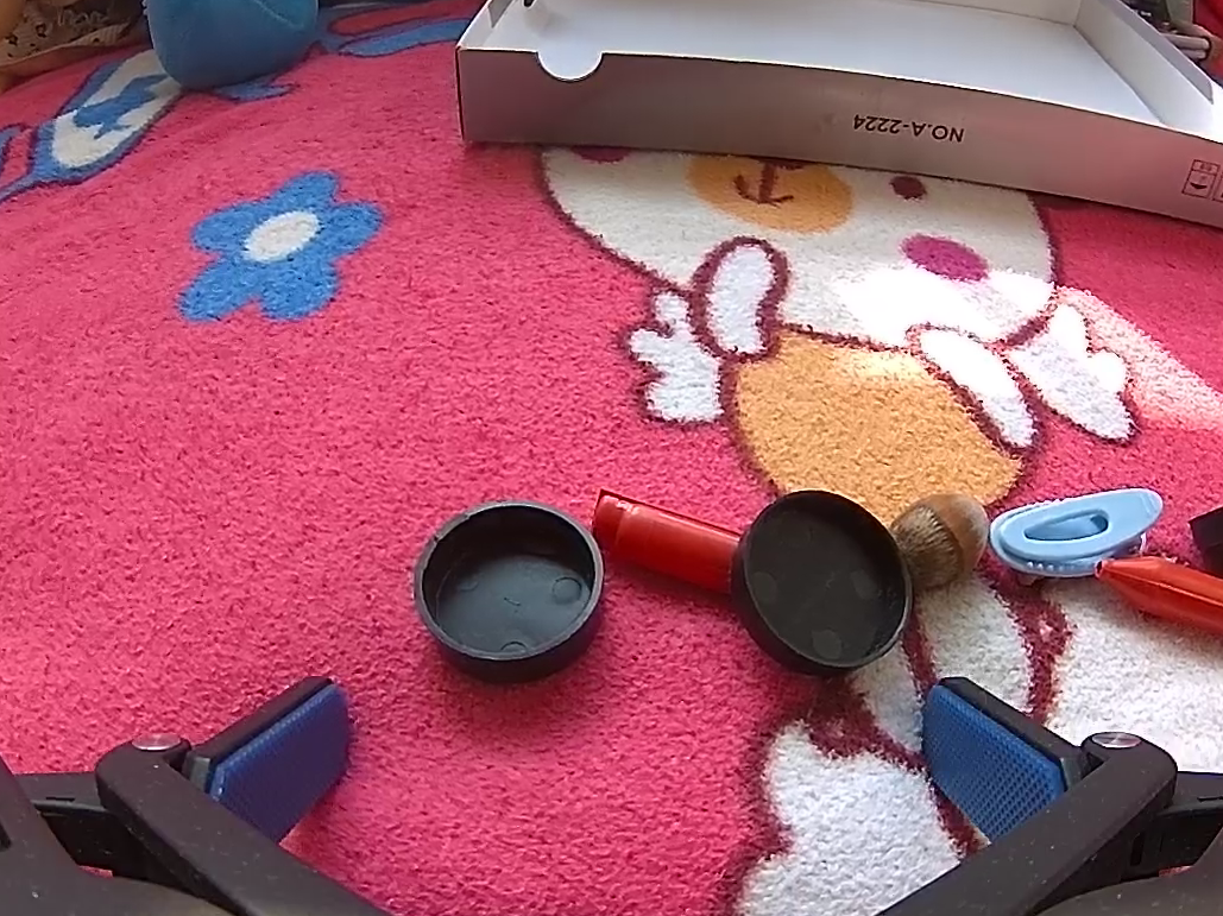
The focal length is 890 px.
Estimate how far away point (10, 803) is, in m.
0.07
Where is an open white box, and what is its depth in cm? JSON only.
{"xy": [837, 38], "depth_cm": 36.7}
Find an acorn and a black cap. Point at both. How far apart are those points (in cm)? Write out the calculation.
Acorn: at (940, 537), depth: about 16.2 cm
Black cap: at (510, 591), depth: about 15.9 cm
Gap in the image plane: about 8.1 cm
Depth gap = 16.2 - 15.9 = 0.3 cm
Distance = sqrt(gap in the image plane^2 + depth gap^2) = sqrt(8.1^2 + 0.3^2) = 8.1 cm
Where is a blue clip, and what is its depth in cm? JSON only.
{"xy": [1075, 531], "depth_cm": 16.5}
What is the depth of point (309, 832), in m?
0.13
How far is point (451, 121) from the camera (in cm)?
29.9
